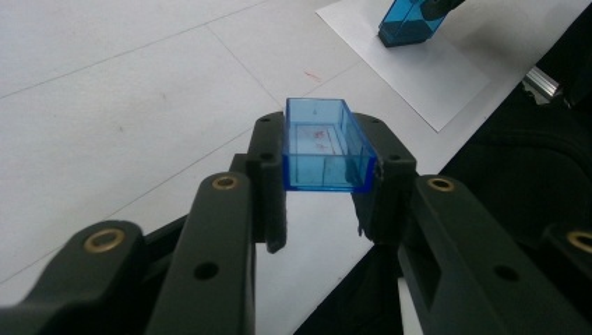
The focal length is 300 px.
Pixel (207,191): more than 50 mm from the lens or not? Write 1 for yes and 0 for no.
=> 1
please estimate depth for pixel (362,271)
A rough figure will do.
=> Approximately 190 mm.
How far is pixel (337,42) from me, looking through this camera? A rough figure will do.
=> Approximately 259 mm.
Give me the range from the camera to pixel (113,39). A rough figure will do.
=> Approximately 203 mm.
Which one is less deep in the scene, pixel (535,35) or pixel (481,110)?
=> Pixel (481,110).
Work out how far pixel (478,28) is from the camera's viewpoint. A rough figure will do.
=> Approximately 327 mm.
Q: distance between pixel (207,191) and pixel (337,42)? A rough figure will do.
=> Approximately 223 mm.
